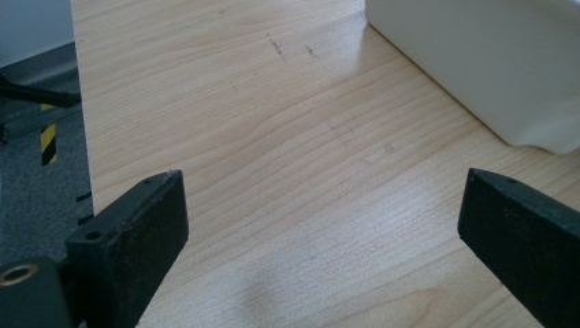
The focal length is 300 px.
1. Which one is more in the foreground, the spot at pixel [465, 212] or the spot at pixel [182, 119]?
the spot at pixel [465, 212]
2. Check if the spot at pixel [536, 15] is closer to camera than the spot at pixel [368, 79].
yes
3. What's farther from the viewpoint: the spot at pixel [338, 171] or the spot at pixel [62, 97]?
the spot at pixel [62, 97]
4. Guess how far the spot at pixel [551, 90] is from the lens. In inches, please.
4.9 in
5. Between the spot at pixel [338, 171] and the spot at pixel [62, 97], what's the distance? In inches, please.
45.8 in
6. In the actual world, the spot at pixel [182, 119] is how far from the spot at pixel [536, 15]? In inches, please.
7.4 in
